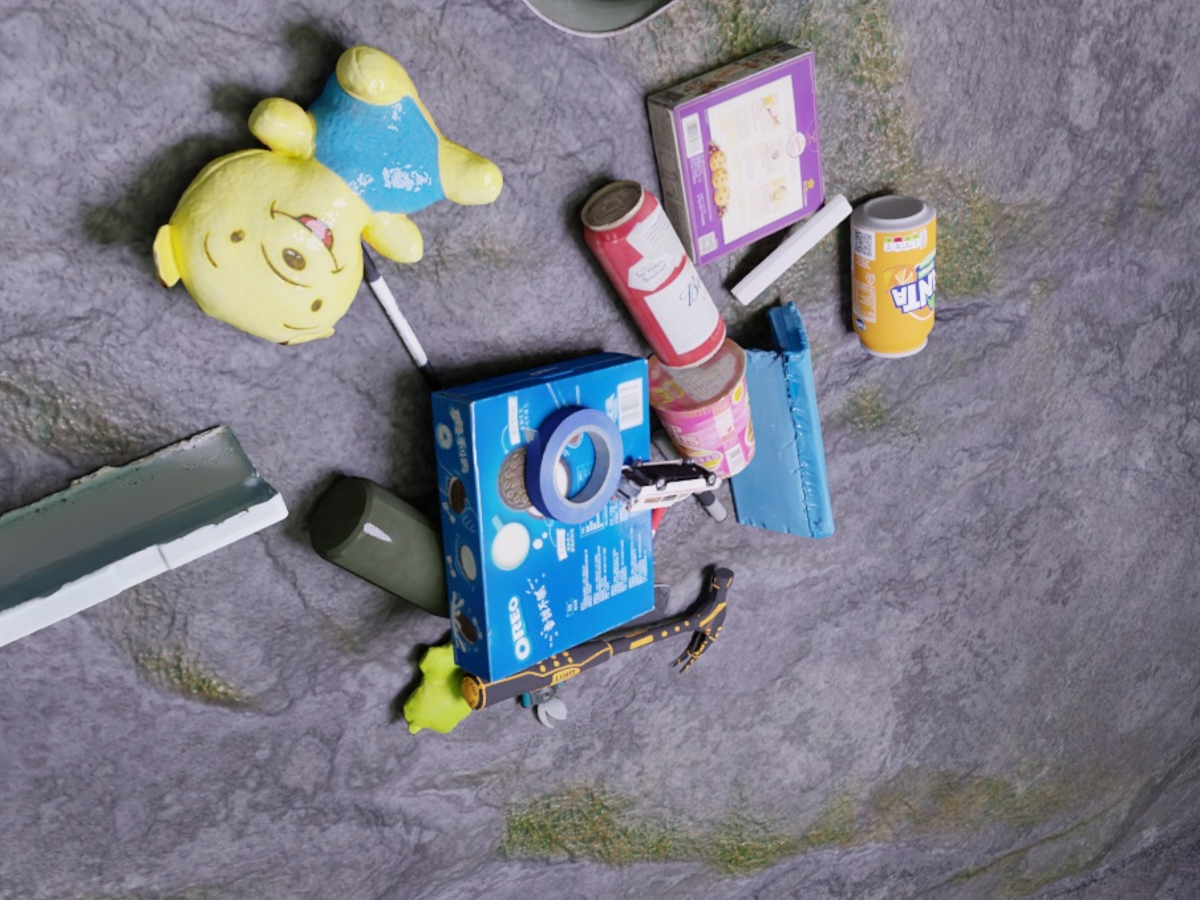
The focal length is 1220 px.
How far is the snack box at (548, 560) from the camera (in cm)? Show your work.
Edges: (538, 367), (538, 663)
Real size across the view ≈ 24.7 cm
Apparent size = 663 - 367 = 296 px
Distance from the camera = focal length · real size / apparent size = 1220 · 24.7 / 296 = 101.8 cm
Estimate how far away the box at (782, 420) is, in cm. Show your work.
Edges: (772, 305), (805, 537)
Real size across the view ≈ 22.8 cm
Apparent size = √((805 - 772)² + (537 - 305)²) = 234 px
Distance from the camera = focal length · real size / apparent size = 1220 · 22.8 / 234 = 118.9 cm
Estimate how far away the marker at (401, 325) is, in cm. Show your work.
Edges: (361, 249), (438, 390)
Real size across the view ≈ 12.2 cm
Apparent size = √((438 - 361)² + (390 - 249)²) = 161 px
Distance from the camera = focal length · real size / apparent size = 1220 · 12.2 / 161 = 92.4 cm
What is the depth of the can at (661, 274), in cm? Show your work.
Edges: (601, 187), (707, 360)
Real size across the view ≈ 17.0 cm
Apparent size = √((707 - 601)² + (360 - 187)²) = 203 px
Distance from the camera = focal length · real size / apparent size = 1220 · 17.0 / 203 = 102.2 cm
